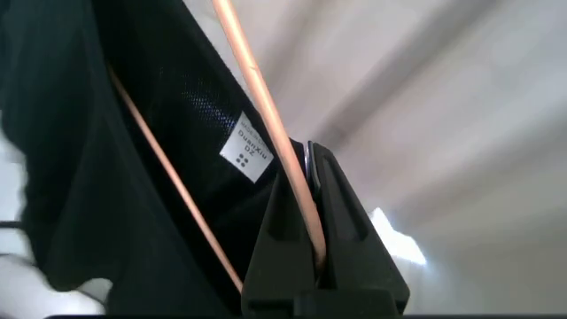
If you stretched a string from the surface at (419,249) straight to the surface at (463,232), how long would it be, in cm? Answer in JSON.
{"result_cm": 24.9}
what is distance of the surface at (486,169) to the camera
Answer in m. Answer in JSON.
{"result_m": 1.013}
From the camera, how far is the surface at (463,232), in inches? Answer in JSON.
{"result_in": 49.4}
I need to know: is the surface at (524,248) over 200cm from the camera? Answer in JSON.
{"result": false}
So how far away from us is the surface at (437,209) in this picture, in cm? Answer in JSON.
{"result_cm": 125.0}
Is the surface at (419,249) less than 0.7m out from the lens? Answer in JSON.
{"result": false}
